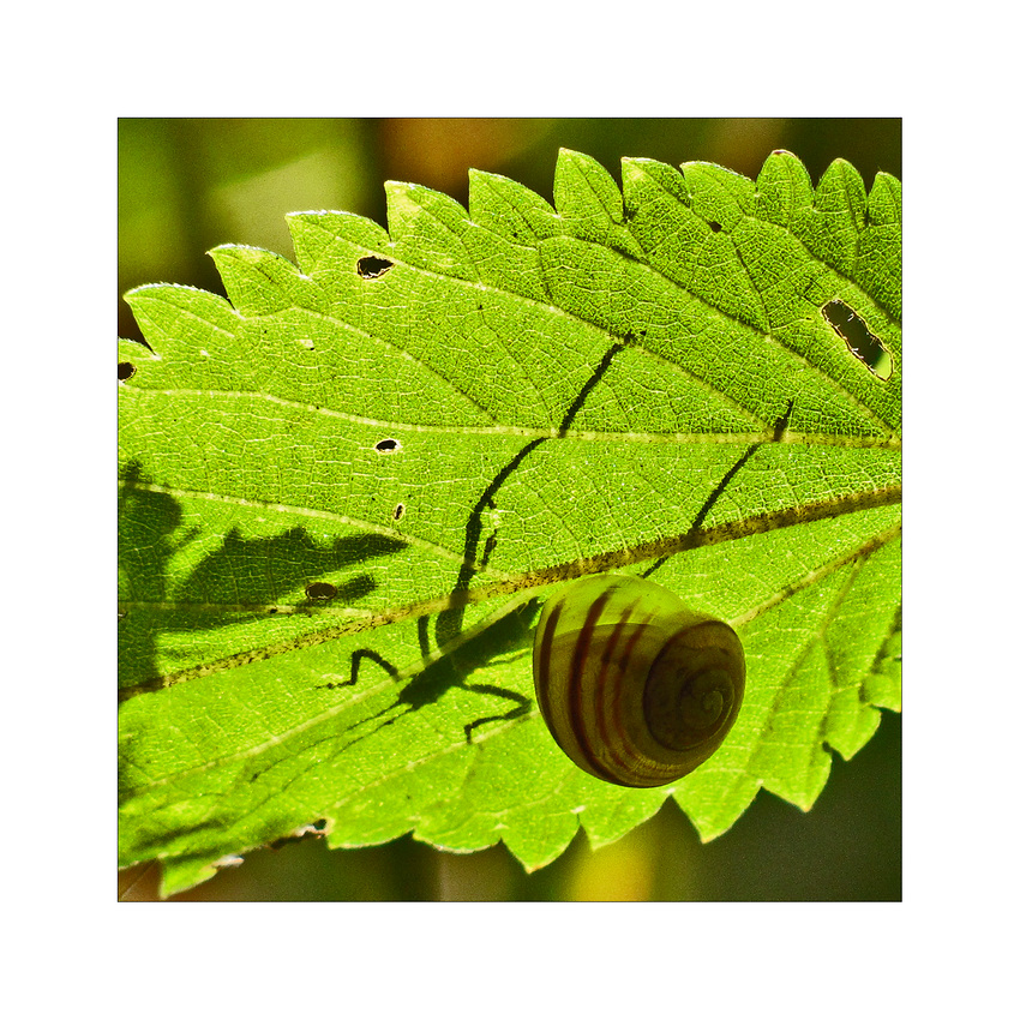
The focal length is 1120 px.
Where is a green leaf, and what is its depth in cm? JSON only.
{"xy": [491, 492], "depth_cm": 9.7}
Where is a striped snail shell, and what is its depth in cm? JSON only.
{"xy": [634, 679], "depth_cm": 9.3}
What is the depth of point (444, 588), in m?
0.10
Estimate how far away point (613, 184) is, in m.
0.10
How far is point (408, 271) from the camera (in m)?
0.10
